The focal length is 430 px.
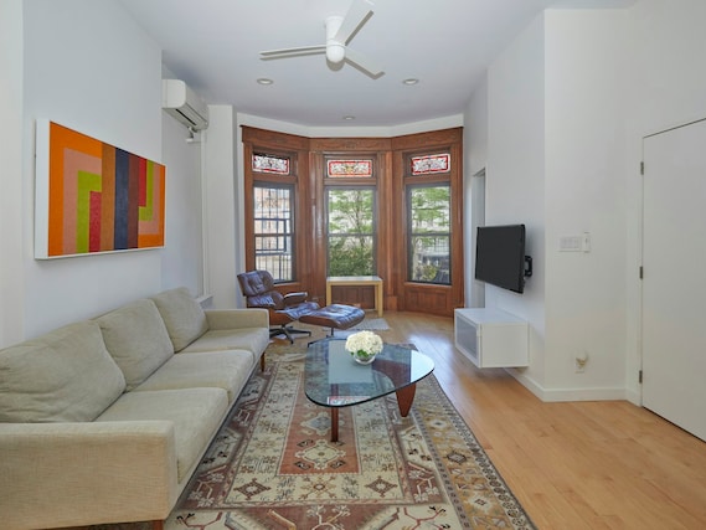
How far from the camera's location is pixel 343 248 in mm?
7096

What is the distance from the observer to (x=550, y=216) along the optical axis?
3.32 metres

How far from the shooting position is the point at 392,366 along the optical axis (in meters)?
3.08

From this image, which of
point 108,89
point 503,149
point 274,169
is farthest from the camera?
point 274,169

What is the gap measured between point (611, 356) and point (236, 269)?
4.06m

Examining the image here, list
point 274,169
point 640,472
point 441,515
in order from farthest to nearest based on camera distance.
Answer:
point 274,169 → point 640,472 → point 441,515

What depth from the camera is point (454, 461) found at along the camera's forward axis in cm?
242

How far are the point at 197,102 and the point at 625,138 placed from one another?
3.92m

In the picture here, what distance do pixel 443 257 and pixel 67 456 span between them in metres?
5.81

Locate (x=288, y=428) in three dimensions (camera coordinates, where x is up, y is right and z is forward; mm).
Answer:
(-1078, -427, 2831)

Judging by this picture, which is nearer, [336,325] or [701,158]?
[701,158]

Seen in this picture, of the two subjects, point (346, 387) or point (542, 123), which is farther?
point (542, 123)

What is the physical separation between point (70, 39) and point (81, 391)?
199 centimetres

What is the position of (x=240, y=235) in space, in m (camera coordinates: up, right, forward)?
(0.40, -1.51, 5.69)

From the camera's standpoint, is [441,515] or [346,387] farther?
[346,387]

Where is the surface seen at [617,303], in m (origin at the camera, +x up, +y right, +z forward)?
(-0.29, 2.00, 3.35)

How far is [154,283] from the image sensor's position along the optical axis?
141 inches

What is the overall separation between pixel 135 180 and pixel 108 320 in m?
1.15

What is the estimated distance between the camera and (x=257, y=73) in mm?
4421

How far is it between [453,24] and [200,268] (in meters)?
3.69

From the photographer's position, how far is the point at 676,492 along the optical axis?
2170 mm

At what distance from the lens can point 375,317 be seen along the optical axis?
6.56 m

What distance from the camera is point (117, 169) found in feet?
9.32
